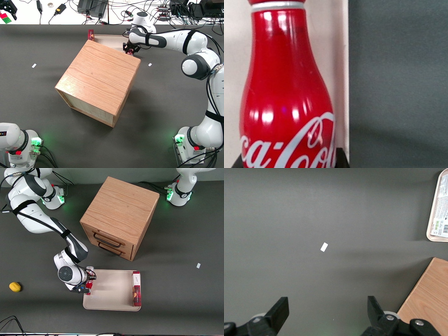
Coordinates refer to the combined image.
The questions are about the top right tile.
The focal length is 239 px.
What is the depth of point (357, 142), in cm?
18.0
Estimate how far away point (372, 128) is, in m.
0.175
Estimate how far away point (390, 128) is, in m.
0.172
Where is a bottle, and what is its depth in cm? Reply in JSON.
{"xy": [284, 114], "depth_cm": 11.1}
